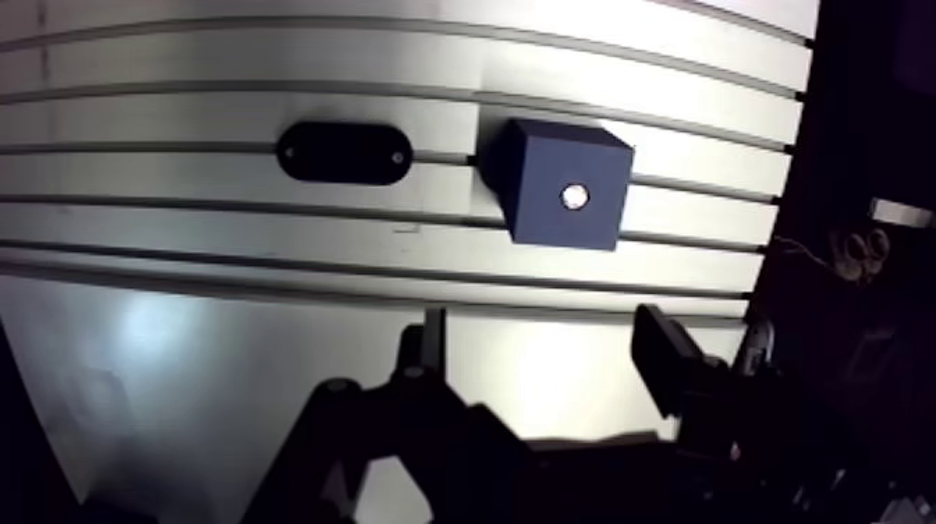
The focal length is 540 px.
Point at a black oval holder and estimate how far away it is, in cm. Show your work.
Location: (329, 152)
Edges: (276, 149), (412, 156)
Apparent size = √((412 − 276)² + (156 − 149)²) = 136 px
Actual size ≈ 10.4 cm
Distance from the camera = focal length × actual size / apparent size = 540 × 10.4 / 136 = 41.3 cm
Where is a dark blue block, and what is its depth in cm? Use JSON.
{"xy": [550, 159], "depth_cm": 33.7}
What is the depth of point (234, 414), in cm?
49.7
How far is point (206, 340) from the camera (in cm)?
45.7
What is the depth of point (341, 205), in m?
0.42
